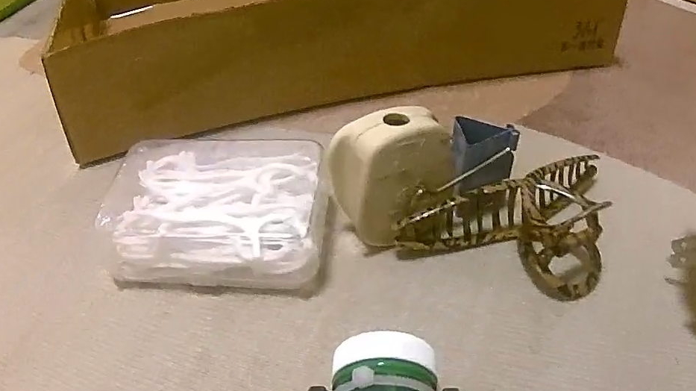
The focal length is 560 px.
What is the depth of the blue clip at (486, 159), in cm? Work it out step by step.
Physical span: about 2.5 cm
Opposite edges: (486, 123), (486, 184)
Apparent span = 184 - 123 = 61 px
Distance from the camera = focal length * physical span / apparent span = 560 * 2.5 / 61 = 23.0 cm
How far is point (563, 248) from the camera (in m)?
0.204
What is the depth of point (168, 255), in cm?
19.3
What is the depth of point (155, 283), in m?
0.202
